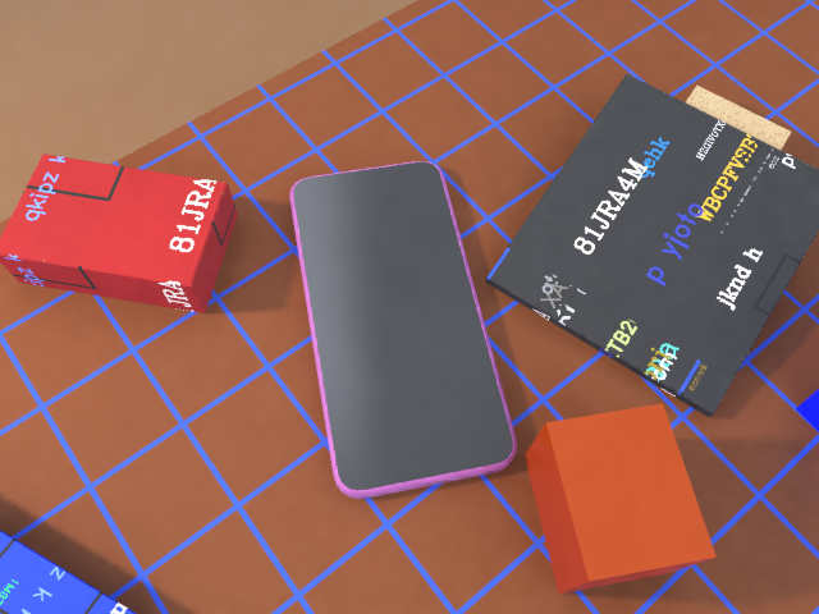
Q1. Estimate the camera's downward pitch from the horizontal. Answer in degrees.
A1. 63

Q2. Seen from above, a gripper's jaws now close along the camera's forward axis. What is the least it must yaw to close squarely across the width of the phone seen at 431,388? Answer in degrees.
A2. 78

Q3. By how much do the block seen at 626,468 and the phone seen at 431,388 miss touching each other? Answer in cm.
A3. 0.4

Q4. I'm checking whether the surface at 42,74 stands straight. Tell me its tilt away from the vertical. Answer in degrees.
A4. 0

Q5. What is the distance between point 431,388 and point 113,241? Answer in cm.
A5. 15.2

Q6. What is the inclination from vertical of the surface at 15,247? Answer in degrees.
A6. 90

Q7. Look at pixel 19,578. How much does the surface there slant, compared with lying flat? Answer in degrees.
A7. 8

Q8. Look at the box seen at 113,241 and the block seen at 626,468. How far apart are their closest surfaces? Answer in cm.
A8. 15.5

